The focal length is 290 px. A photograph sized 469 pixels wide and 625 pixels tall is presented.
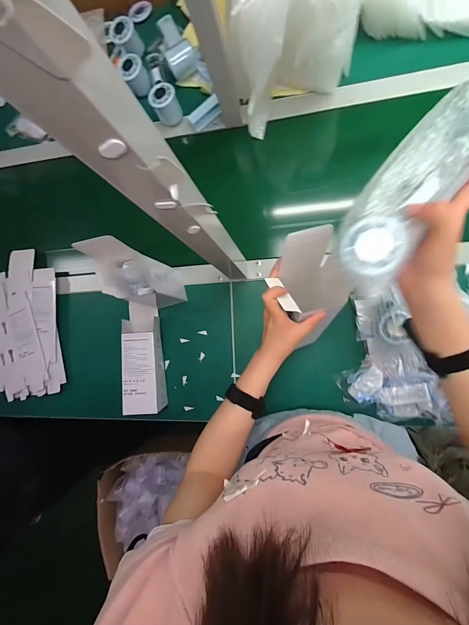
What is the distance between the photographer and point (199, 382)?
2.069 feet

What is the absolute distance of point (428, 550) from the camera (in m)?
0.182

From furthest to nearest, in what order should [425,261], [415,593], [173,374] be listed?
[173,374] → [425,261] → [415,593]

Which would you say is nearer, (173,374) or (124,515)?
(173,374)

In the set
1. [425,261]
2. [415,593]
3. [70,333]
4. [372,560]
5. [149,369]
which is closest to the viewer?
[415,593]

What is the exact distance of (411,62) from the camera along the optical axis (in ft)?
1.997

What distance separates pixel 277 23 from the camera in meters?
0.403

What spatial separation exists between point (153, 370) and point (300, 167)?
68.8 centimetres

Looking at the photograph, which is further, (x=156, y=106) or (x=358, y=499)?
(x=156, y=106)

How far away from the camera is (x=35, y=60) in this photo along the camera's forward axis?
0.383 feet

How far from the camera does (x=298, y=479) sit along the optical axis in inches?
10.17

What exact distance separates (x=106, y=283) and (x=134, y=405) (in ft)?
0.834

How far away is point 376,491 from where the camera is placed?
23.1 cm

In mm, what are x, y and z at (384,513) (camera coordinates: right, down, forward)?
(110, 148, 212)

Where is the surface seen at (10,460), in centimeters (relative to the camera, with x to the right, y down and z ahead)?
(-50.9, 33.7, 65.9)

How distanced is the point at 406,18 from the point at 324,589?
0.843 metres

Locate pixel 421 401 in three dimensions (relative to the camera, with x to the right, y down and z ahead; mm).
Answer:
(332, 158, 512)

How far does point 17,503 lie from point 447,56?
4.352ft

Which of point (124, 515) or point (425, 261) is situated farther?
point (124, 515)

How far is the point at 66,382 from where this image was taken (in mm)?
688

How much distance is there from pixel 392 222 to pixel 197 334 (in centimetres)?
44.9

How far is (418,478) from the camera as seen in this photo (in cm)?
24.0

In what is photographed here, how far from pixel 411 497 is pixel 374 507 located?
0.032m
